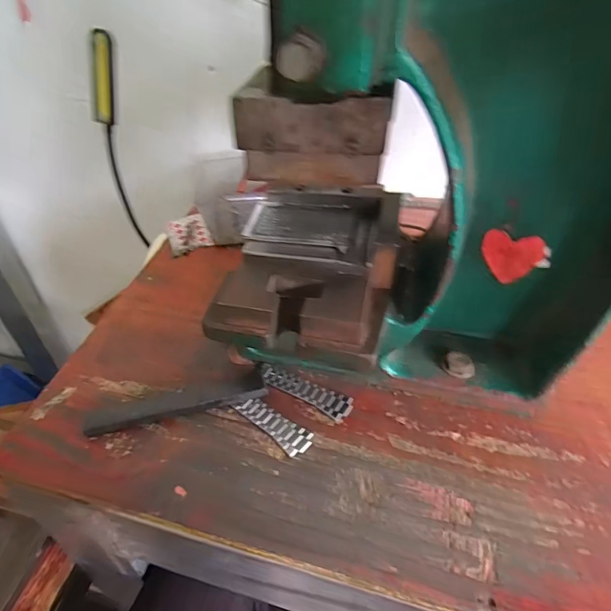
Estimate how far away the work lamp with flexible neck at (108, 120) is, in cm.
48.7
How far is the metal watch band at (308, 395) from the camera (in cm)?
37.4
